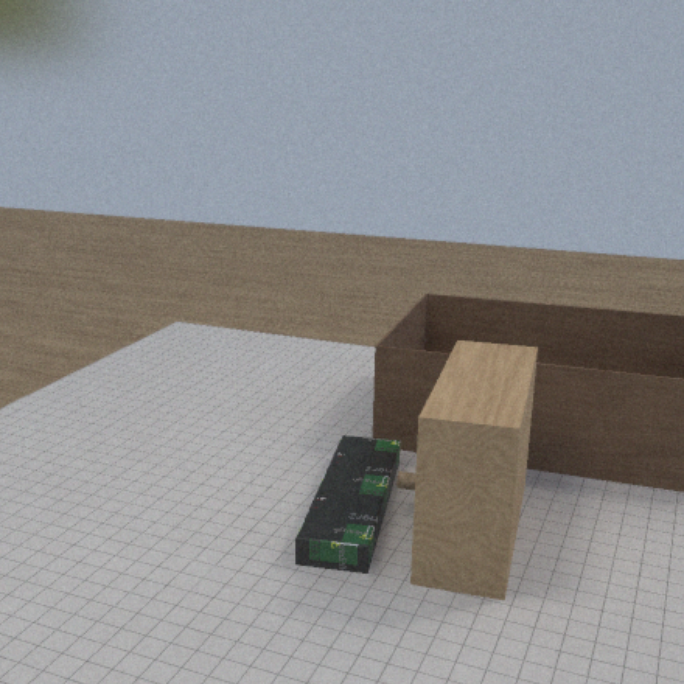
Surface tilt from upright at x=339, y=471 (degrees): 90 deg
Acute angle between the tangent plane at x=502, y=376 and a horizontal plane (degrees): 0 deg
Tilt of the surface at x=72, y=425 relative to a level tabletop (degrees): 0 deg
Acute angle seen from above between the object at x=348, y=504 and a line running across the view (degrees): 80 deg
